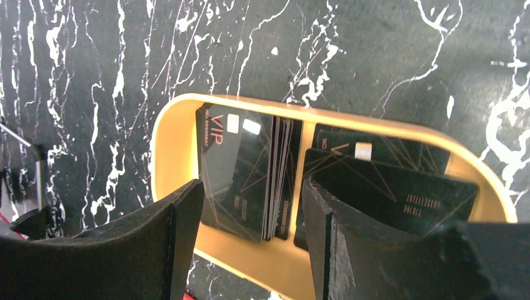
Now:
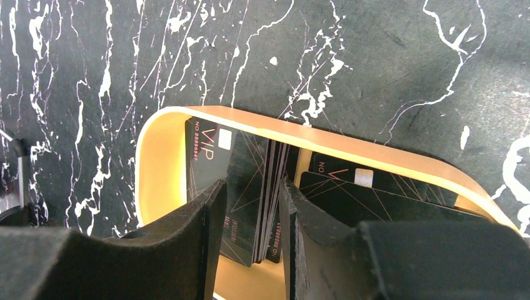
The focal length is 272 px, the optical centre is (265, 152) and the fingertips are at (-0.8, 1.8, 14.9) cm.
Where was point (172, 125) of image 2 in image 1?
[184, 114]
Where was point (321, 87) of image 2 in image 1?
[319, 72]
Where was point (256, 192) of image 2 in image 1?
[263, 170]
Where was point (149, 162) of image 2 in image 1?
[163, 152]
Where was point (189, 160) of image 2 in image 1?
[200, 148]
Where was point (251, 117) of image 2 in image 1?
[256, 100]
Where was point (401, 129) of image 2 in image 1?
[393, 104]
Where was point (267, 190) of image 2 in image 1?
[274, 168]
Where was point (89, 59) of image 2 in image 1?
[103, 63]
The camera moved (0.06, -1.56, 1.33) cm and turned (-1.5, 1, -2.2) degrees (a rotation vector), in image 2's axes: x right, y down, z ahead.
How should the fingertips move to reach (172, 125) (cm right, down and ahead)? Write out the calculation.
In image 1: (184, 114)
Lens distortion: small
Corrected for the turn = (184, 114) rotated by (1.5, -1, 2.2) degrees = (180, 103)
Disparity in y = 103 - 125 = -22 px
Pixels from centre = 103 - 152 = -49 px
Depth = (focal length × move down - pixels from centre × move ahead) / disparity = (272 × (-1.56) - (-49) × 1.33) / (-22) = (-424.32 - (-65.17)) / (-22) = -359.15 / (-22) = 16.3 cm
Right of the camera = (x - centre x) × depth / focal length = (172 - 265) × 16.3 / 272 = -5.6 cm
Down from the camera = (y - centre y) × depth / focal length = (125 - 152) × 16.3 / 272 = -1.6 cm
From the fingertips = (right, down, depth) - fingertips = (-5.6, -1.6, 16.3) - (-0.8, 1.8, 14.9) = (-4.8, -3.4, 1.4) cm
Between the fingers? no
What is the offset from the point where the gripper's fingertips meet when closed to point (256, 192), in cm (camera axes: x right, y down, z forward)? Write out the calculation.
In image 1: (263, 170)
Lens distortion: small
Corrected for the turn = (263, 170) rotated by (1.5, -1, 2.2) degrees = (258, 163)
Disparity in y = 163 - 192 = -29 px
Pixels from centre = 163 - 152 = 11 px
Depth = (focal length × move down - pixels from centre × move ahead) / disparity = (272 × (-1.56) - 11 × 1.33) / (-29) = (-424.32 - 14.63) / (-29) = -438.95 / (-29) = 15.1 cm
Right of the camera = (x - centre x) × depth / focal length = (256 - 265) × 15.1 / 272 = -0.5 cm
Down from the camera = (y - centre y) × depth / focal length = (192 - 152) × 15.1 / 272 = 2.2 cm
From the fingertips = (right, down, depth) - fingertips = (-0.5, 2.2, 15.1) - (-0.8, 1.8, 14.9) = (0.3, 0.4, 0.2) cm
Between the fingers? yes
